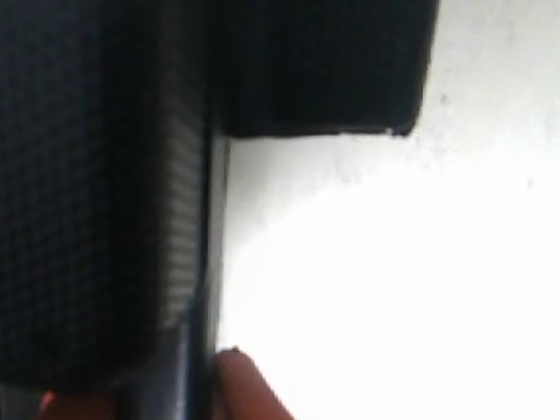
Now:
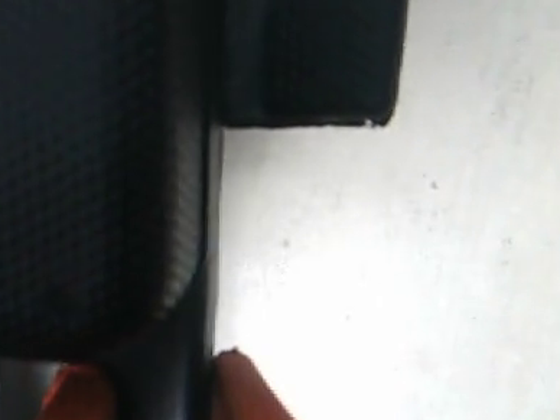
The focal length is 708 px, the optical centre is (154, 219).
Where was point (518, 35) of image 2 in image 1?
out of view
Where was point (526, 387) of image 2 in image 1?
out of view
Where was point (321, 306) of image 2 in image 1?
[492, 175]
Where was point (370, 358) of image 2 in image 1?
[559, 233]
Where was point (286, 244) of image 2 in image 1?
[444, 102]
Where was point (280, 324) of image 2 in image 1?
[440, 201]
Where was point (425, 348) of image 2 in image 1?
out of view
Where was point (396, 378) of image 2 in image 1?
out of view
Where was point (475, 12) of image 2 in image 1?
out of view
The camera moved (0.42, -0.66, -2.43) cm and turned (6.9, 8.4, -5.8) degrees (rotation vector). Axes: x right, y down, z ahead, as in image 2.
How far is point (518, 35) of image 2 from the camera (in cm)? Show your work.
In image 1: out of view, so can't triangulate
Depth by eye ≈ 14.9 cm
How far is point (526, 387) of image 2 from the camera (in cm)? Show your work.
In image 1: out of view, so can't triangulate
Depth by eye ≈ 17.1 cm
